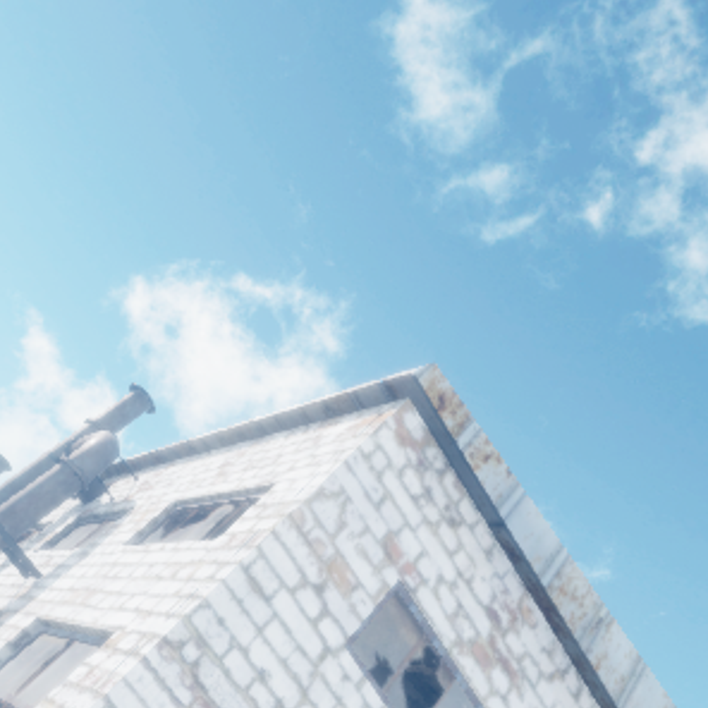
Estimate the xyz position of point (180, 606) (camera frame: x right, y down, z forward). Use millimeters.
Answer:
(-1696, 2503, 7128)

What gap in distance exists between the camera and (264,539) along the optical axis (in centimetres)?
756

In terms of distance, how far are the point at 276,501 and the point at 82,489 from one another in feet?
19.1

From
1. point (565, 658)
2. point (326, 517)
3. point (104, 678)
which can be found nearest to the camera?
point (104, 678)

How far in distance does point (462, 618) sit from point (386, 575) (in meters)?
1.29

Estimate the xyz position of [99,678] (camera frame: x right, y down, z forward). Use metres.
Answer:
(-2.34, 3.02, 6.61)

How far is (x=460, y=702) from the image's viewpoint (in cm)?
1325

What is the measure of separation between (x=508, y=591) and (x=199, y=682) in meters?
4.35

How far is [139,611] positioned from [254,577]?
1.36m

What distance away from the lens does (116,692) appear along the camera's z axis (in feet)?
20.6

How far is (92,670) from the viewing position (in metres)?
6.86

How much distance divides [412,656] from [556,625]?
3801 mm

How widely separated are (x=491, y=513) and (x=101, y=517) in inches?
307

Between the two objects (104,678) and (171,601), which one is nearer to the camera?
(104,678)

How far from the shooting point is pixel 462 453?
9161 millimetres

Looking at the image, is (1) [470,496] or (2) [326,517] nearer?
(2) [326,517]

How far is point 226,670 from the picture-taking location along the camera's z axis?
22.8 feet

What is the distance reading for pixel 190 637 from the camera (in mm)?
6820

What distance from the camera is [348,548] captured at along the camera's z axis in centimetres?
817

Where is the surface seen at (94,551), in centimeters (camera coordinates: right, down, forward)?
(-398, 310, 1121)

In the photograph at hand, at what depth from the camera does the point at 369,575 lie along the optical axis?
8.26m

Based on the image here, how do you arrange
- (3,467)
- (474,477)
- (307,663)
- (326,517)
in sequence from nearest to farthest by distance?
(307,663)
(326,517)
(474,477)
(3,467)

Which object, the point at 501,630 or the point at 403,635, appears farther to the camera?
the point at 403,635
